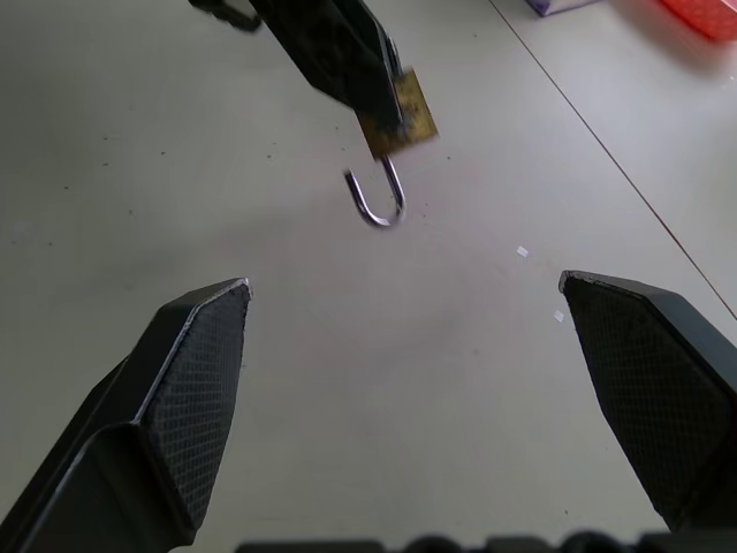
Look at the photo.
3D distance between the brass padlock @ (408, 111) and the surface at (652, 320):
4.3 inches
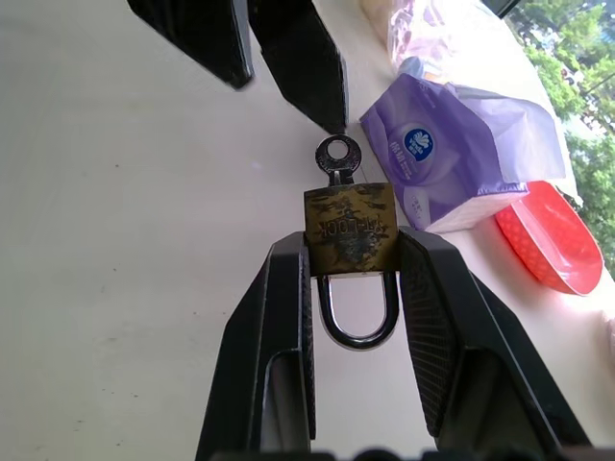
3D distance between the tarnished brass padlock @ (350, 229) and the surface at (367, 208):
0.3 inches
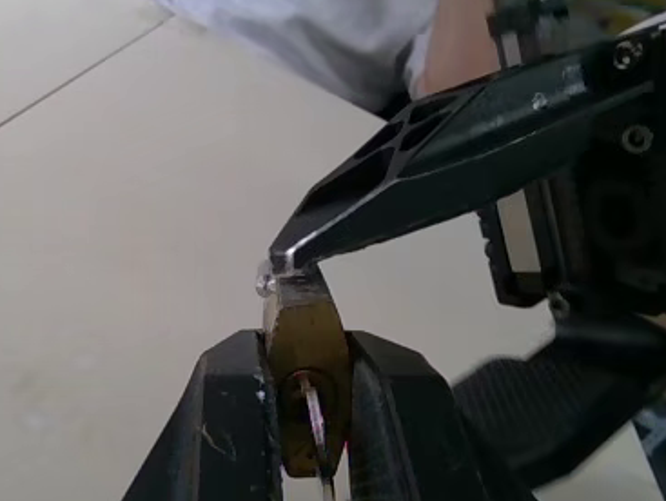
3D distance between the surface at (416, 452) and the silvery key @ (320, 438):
0.9 inches
